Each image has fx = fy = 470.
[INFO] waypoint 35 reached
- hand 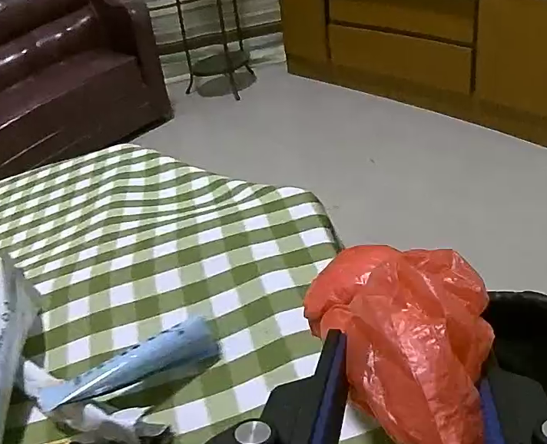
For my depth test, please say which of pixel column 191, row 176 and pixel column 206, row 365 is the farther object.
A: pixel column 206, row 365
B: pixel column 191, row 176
B
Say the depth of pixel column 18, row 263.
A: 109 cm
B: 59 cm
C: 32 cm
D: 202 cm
C
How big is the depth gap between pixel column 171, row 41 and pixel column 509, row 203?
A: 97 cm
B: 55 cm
A
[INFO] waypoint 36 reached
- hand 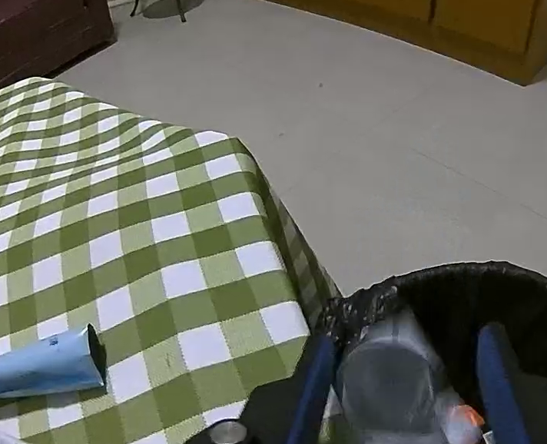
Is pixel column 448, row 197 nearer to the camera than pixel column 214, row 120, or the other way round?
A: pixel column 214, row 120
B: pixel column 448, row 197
B
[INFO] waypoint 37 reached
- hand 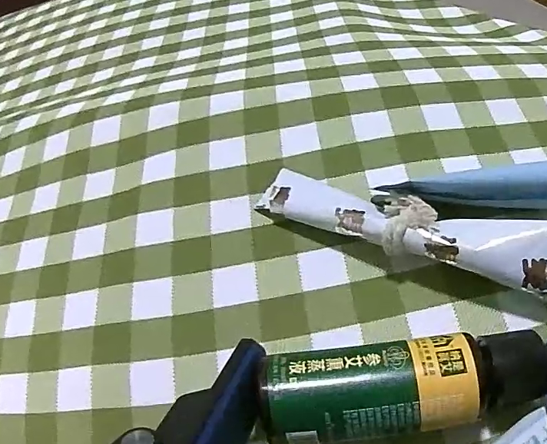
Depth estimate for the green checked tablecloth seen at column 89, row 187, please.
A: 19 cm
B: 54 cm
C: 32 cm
A
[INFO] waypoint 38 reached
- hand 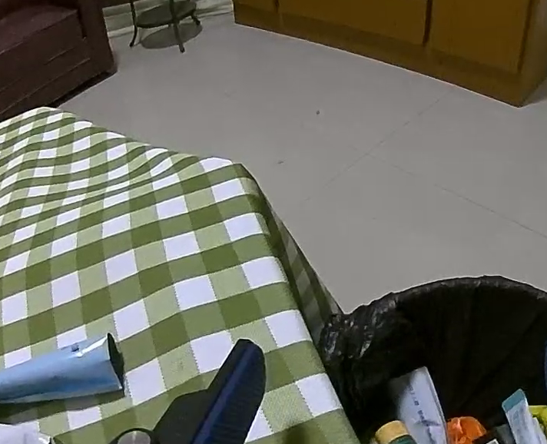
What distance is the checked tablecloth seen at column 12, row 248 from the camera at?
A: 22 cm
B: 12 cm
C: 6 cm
A
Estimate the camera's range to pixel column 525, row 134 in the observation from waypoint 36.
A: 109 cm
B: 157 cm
A
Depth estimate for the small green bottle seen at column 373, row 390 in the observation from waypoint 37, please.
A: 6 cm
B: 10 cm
B
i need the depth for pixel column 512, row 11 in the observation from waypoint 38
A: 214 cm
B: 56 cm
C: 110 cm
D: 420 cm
C
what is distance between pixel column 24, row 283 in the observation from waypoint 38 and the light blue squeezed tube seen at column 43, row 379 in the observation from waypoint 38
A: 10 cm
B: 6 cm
B
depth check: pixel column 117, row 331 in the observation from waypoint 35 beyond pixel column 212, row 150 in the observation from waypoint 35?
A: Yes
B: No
B
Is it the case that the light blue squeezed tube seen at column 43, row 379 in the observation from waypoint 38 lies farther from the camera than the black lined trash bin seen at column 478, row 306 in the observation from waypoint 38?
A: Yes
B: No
B
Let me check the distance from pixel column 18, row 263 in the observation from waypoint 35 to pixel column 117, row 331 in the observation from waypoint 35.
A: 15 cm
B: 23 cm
A
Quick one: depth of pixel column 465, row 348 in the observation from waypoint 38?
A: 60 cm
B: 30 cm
B
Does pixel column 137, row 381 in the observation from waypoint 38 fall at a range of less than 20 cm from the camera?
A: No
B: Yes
B
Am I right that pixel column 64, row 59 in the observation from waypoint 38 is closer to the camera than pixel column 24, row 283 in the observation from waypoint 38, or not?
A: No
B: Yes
A
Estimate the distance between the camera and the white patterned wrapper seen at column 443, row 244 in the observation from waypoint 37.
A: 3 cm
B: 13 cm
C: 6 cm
B
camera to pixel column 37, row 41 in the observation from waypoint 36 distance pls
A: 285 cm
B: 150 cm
B
